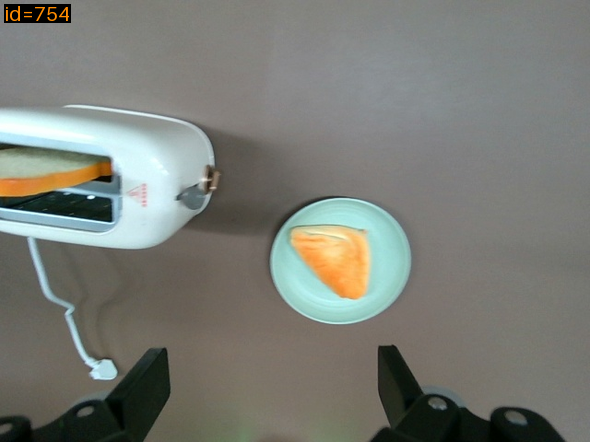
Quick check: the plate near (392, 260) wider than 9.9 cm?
yes
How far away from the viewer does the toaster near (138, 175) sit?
34.1 cm
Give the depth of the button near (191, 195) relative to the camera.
36.3 cm
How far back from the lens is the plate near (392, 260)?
52.7 cm
